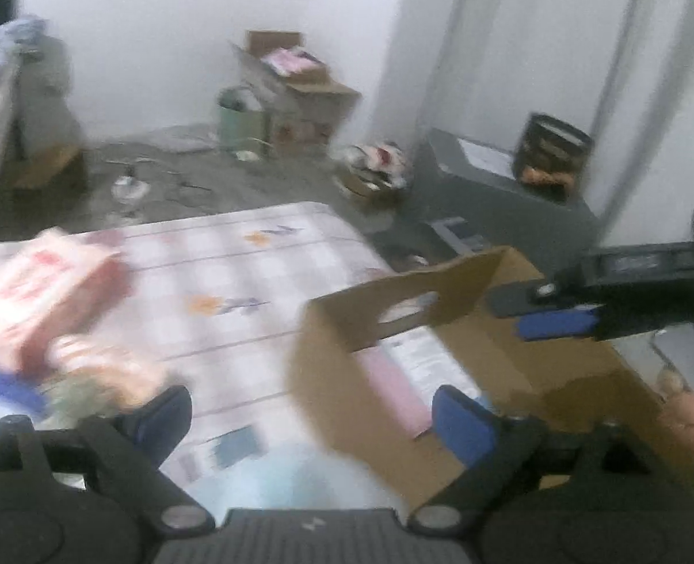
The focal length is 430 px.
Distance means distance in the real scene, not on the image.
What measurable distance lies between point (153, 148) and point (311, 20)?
0.92 meters

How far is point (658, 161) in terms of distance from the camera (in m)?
1.01

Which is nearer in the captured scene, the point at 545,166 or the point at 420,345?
the point at 420,345

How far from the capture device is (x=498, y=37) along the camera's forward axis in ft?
4.58

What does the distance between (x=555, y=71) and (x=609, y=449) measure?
157.7 centimetres

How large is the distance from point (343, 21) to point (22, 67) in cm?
133.3

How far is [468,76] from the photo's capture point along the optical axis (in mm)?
1560

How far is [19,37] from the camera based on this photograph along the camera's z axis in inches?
38.44

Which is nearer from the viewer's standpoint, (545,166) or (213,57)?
(545,166)

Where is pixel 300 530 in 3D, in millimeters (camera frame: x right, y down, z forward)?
(-6, 37, 56)

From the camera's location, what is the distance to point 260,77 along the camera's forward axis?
1.66m

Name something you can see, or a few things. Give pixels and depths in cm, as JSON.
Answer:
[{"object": "cardboard box", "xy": [508, 359], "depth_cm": 51.5}, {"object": "bench", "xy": [250, 267], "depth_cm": 53.6}]

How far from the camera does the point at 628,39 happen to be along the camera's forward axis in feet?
3.25

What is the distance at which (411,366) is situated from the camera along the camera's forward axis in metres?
0.44

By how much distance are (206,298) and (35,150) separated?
162.6cm

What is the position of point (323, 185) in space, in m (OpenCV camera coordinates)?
(-0.090, -0.386, 1.689)

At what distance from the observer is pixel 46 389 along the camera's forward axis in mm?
331

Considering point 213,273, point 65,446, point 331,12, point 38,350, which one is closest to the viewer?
point 65,446
